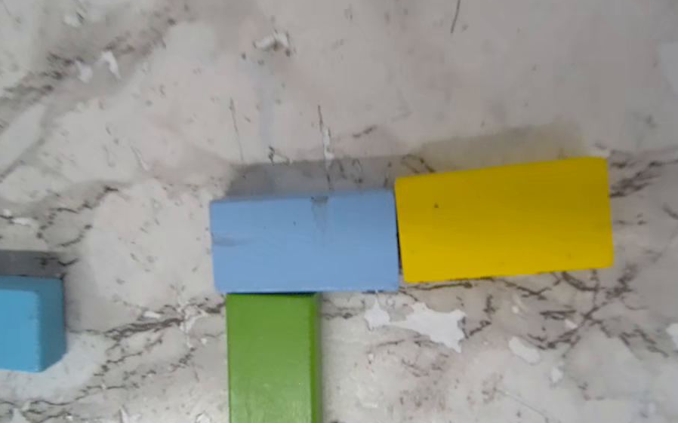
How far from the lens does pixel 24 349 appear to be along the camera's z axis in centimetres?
17.8

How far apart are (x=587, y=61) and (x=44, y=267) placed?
0.202 m

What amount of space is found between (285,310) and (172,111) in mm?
76

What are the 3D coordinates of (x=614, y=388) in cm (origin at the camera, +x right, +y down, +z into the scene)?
(8.8, 5.2, 17.1)

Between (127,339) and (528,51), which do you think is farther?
(127,339)

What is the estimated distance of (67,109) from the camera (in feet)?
0.591

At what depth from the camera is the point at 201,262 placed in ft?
0.597

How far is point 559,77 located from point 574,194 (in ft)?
0.118

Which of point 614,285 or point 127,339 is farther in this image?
point 127,339

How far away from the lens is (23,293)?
17.5cm

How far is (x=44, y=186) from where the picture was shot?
0.607ft

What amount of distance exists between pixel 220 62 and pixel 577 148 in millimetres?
120

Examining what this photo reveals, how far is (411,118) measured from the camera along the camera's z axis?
167mm

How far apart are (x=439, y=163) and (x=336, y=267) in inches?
1.83

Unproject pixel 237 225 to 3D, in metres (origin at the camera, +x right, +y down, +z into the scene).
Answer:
(-0.033, 0.004, 0.163)

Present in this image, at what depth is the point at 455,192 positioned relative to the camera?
0.505 ft

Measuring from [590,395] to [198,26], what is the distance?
0.569 feet

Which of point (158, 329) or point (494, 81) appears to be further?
point (158, 329)

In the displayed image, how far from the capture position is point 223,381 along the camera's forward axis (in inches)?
7.36

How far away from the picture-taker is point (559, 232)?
0.498 feet

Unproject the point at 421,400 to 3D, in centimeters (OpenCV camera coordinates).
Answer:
(2.8, 5.9, 17.9)
